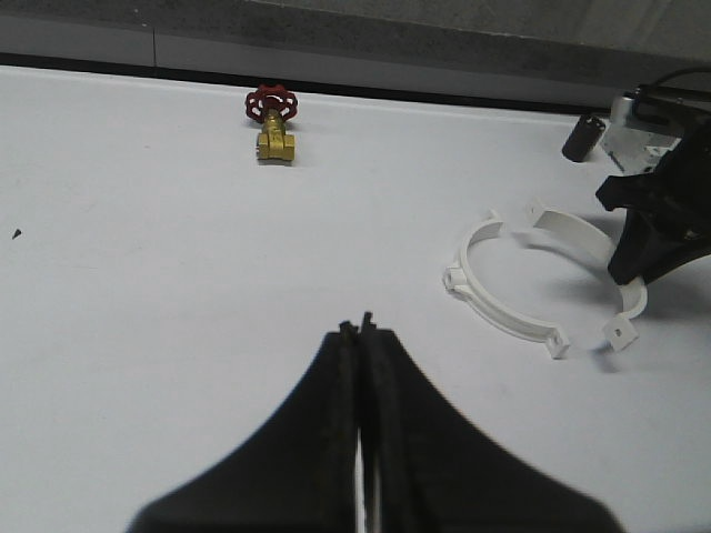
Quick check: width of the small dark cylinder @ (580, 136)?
The small dark cylinder @ (580, 136): about 30mm.

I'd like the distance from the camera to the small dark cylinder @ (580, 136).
About 612mm.

